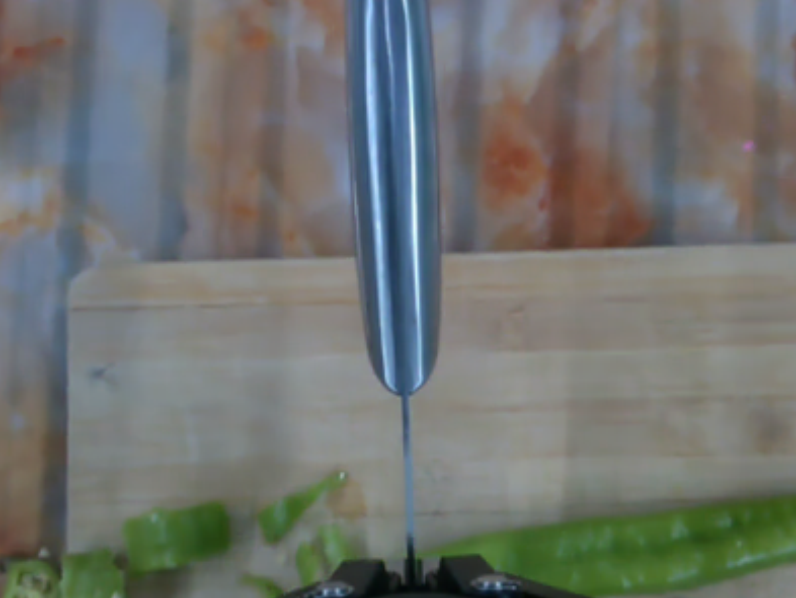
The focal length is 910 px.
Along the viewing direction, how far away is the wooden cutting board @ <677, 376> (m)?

0.348 metres.

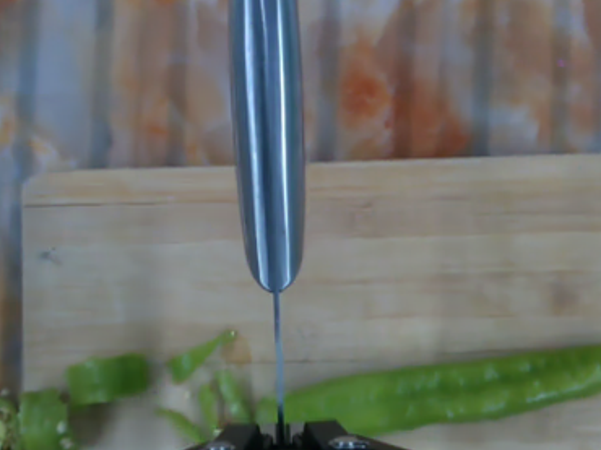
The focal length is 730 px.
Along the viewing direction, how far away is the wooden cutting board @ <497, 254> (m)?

0.362 metres.

